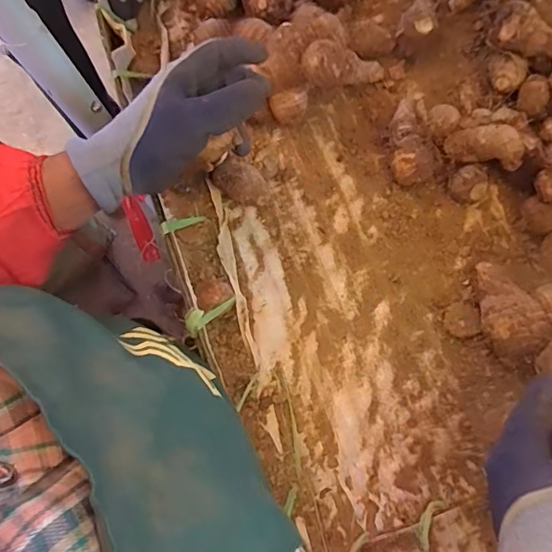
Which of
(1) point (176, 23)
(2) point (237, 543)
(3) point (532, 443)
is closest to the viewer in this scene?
(2) point (237, 543)

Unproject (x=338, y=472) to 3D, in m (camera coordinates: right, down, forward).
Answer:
(0.053, 0.165, 0.417)

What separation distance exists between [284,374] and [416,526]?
0.532ft

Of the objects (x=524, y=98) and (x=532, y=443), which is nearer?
(x=532, y=443)

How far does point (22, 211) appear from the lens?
13.58 inches

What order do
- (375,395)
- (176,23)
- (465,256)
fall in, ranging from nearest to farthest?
(375,395) → (465,256) → (176,23)

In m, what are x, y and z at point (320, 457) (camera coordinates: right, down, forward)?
(0.038, 0.154, 0.421)

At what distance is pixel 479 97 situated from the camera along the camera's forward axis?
53.7 centimetres

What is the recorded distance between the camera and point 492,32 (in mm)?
509

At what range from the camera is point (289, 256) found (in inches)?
19.10

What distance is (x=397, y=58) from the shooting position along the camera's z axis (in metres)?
0.55

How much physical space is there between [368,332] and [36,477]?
322mm

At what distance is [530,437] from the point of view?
0.28m

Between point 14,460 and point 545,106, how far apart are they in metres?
0.54

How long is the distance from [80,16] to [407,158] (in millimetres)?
1384

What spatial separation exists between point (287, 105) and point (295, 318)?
21.6cm

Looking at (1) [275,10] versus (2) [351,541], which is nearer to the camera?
(2) [351,541]

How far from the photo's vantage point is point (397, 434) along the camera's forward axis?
0.43m

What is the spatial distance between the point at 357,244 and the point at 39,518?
37.1 cm

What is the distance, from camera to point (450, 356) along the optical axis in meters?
0.45

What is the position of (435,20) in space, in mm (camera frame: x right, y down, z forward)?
(181, -291, 563)

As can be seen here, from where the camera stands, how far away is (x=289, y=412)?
1.416ft

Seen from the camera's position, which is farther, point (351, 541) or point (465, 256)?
point (465, 256)
